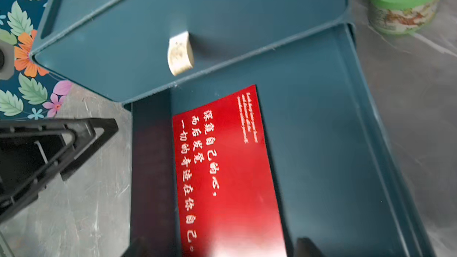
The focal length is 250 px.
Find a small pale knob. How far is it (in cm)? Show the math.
Location: (181, 62)
Edge pixels: (176, 35), (183, 71)
Size in pixels = sqrt((183 - 176)**2 + (71 - 35)**2) = 37 px
Physical size ~ 2.2 cm
Depth = focal length * physical size / size in pixels = 250 * 2.2 / 37 = 14.9 cm
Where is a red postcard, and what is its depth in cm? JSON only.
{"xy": [228, 207], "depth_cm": 21.6}
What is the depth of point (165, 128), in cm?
26.8
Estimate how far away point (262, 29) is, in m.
0.143
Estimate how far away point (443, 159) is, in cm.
21.4
